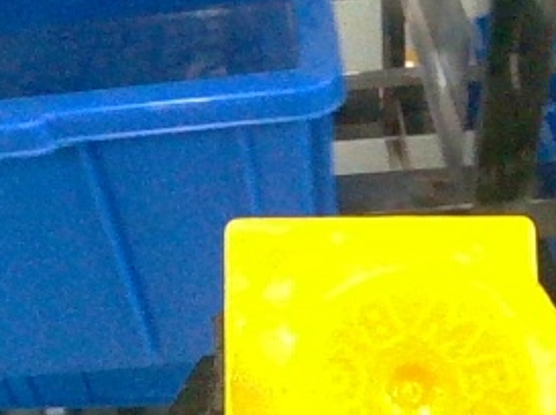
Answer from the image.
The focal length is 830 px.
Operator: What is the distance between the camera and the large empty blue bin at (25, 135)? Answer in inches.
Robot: Estimated at 12.7 inches.
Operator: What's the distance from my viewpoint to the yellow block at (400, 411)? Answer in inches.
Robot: Somewhere near 2.6 inches.
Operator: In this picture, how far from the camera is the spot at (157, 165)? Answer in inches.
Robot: About 13.5 inches from the camera.
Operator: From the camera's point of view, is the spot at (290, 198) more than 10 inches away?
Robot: Yes
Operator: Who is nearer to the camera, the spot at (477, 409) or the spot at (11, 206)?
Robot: Looks like the spot at (477, 409).
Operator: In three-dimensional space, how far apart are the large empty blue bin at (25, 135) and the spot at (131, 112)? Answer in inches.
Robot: Approximately 1.7 inches.
